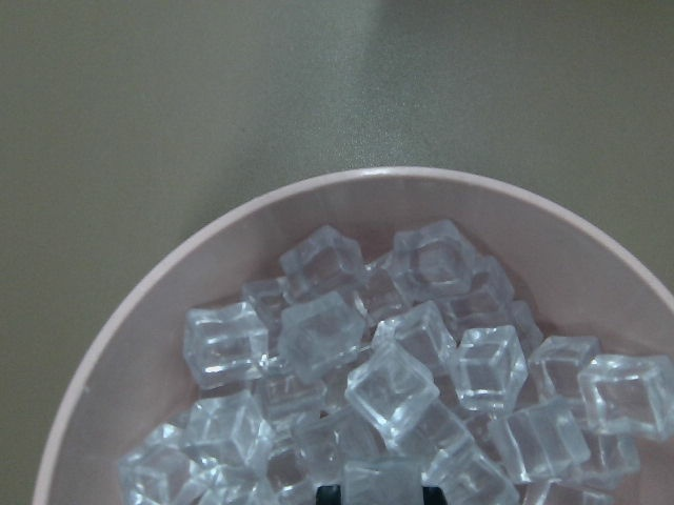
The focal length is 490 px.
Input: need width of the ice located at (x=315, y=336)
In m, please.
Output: 0.03 m
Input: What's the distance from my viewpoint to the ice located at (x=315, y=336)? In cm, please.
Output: 17 cm
